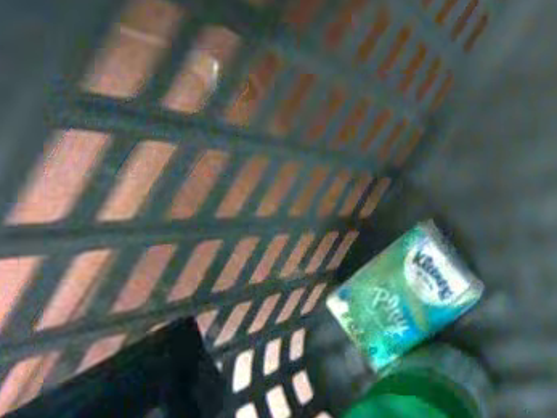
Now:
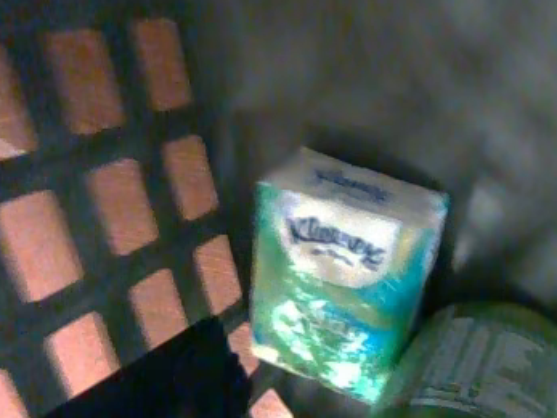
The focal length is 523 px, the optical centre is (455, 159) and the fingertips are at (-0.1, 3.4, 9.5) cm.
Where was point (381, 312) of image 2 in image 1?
[426, 322]
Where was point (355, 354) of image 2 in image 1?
[392, 335]
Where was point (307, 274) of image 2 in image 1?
[405, 280]
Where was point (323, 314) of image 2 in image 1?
[395, 304]
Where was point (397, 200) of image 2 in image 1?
[468, 275]
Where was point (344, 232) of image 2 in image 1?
[440, 273]
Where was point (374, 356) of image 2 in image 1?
[401, 341]
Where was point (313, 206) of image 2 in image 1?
[435, 253]
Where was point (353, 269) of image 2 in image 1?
[431, 293]
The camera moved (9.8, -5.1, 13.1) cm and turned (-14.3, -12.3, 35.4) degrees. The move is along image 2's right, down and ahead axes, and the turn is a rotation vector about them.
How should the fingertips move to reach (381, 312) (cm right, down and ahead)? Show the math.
In image 1: (426, 322)
Lens distortion: small
With the camera's turn undone = (426, 322) rotated by (14.3, 12.3, -35.4) degrees = (591, 150)
Shift in x = 591 - 381 = 210 px
Pixels from centre = 591 - 455 = 136 px
Depth = (focal length * move right - pixels from centre * move ahead) / shift = (523 * 9.8 - 136 * 13.1) / 210 = (5125.4 - 1781.6) / 210 = 3343.8 / 210 = 15.9 cm
Right of the camera = (x - centre x) * depth / focal length = (381 - 455) * 15.9 / 523 = -2.2 cm
Down from the camera = (y - centre y) * depth / focal length = (312 - 159) * 15.9 / 523 = 4.7 cm
Offset = (right, down, depth) - fingertips = (-2.2, 4.7, 15.9) - (-0.1, 3.4, 9.5) = (-2.1, 1.3, 6.4) cm
Is that point where the fingertips would close? no
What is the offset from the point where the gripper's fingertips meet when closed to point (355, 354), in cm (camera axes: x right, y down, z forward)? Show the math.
In image 1: (392, 335)
Lens distortion: small
With the camera's turn undone = (392, 335) rotated by (14.3, 12.3, -35.4) degrees = (570, 178)
Shift in x = 570 - 355 = 215 px
Pixels from centre = 570 - 455 = 115 px
Depth = (focal length * move right - pixels from centre * move ahead) / shift = (523 * 9.8 - 115 * 13.1) / 215 = (5125.4 - 1506.5) / 215 = 3618.9 / 215 = 16.8 cm
Right of the camera = (x - centre x) * depth / focal length = (355 - 455) * 16.8 / 523 = -3.2 cm
Down from the camera = (y - centre y) * depth / focal length = (354 - 159) * 16.8 / 523 = 6.3 cm
Offset = (right, down, depth) - fingertips = (-3.2, 6.3, 16.8) - (-0.1, 3.4, 9.5) = (-3.1, 2.9, 7.3) cm
Is that point where the fingertips would close? no
